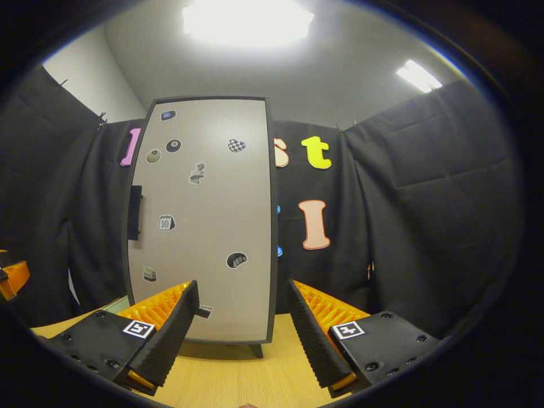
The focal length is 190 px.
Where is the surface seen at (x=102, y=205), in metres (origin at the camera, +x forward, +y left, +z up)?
(0.764, 1.050, -0.005)

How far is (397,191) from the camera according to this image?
0.752 m

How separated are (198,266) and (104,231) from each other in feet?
3.054

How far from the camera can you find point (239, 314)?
35.7cm

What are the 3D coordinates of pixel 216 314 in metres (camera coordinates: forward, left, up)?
(0.347, 0.124, -0.305)

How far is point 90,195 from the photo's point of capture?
746 mm

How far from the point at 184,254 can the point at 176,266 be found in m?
0.039

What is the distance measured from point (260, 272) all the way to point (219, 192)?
0.752ft

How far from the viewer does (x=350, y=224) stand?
3.187 feet

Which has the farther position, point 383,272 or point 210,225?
point 383,272

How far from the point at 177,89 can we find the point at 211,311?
2.739 metres

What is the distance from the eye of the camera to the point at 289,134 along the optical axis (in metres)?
1.159

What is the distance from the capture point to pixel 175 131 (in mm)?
412

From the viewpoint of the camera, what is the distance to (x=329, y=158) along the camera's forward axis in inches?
45.09

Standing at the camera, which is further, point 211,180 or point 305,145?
point 305,145

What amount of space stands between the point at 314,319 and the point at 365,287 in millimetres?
1004

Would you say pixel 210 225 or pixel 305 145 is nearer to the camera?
pixel 210 225

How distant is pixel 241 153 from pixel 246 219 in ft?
0.607

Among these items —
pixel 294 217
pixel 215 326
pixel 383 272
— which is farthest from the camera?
pixel 294 217

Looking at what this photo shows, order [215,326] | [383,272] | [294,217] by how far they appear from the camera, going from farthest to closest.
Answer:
1. [294,217]
2. [383,272]
3. [215,326]

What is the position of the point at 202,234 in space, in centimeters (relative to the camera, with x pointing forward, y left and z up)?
(37.9, 15.5, -7.9)

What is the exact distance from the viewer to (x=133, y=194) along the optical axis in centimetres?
32.9

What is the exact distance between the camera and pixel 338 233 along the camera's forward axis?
1023 millimetres
